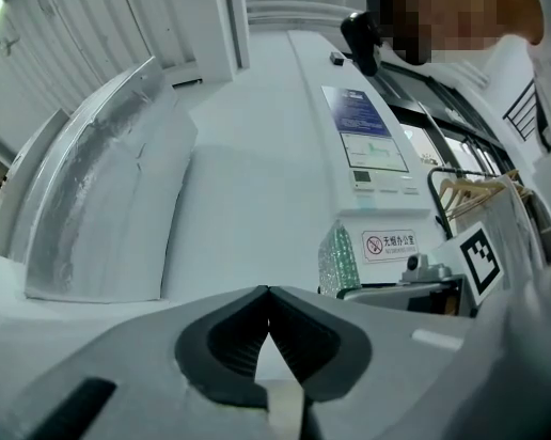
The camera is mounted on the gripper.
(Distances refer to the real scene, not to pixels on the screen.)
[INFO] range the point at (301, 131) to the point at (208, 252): 660 mm.
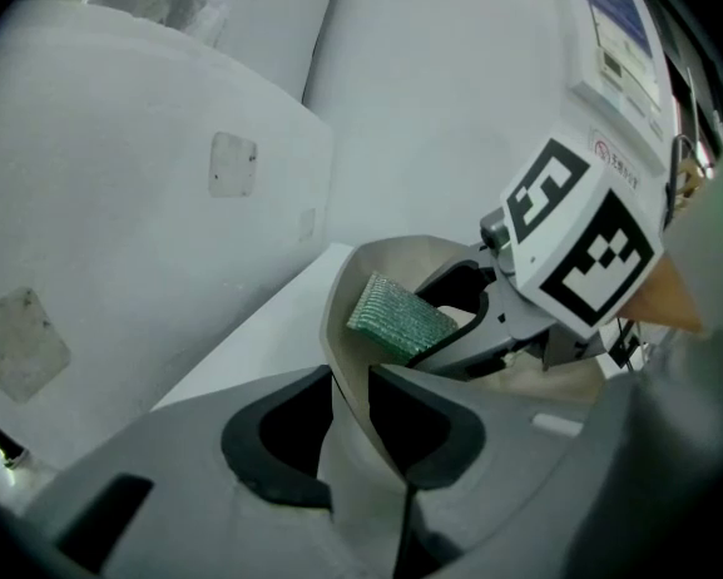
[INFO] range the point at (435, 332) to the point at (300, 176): 271 mm.
